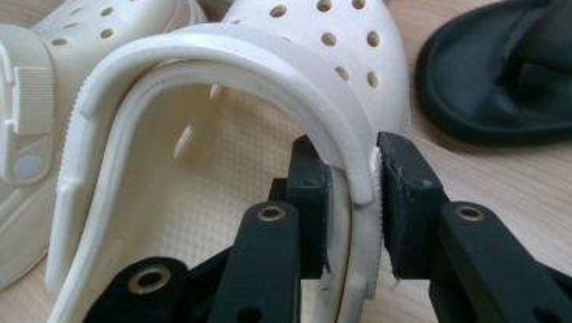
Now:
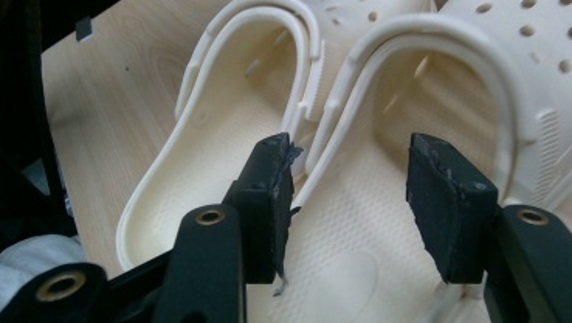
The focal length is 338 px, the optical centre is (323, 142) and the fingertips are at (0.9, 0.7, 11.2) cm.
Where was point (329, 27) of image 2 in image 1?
[41, 50]
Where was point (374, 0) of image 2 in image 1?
[112, 17]
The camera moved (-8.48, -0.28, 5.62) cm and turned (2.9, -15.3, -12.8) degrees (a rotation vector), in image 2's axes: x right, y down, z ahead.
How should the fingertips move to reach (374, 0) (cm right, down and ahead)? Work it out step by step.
Match in image 1: (112, 17)
Lens distortion: small
Without the rotation = (112, 17) rotated by (-2.9, 15.3, 12.8) degrees = (249, 19)
Disparity in x = 249 − 374 = -125 px
Pixels from centre = 249 − 323 = -74 px
Depth = (focal length × move right − pixels from centre × move ahead) / disparity = (338 × (-8.48) − (-74) × 5.62) / (-125) = (-2866.24 − (-415.88)) / (-125) = -2450.36 / (-125) = 19.6 cm
Right of the camera = (x − centre x) × depth / focal length = (374 − 323) × 19.6 / 338 = 3.0 cm
Down from the camera = (y − centre y) × depth / focal length = (0 − 142) × 19.6 / 338 = -8.2 cm
From the fingertips = (right, down, depth) − fingertips = (3.0, -8.2, 19.6) − (0.9, 0.7, 11.2) = (2.1, -8.9, 8.4) cm
If I closed now, would that point be between the fingertips? no
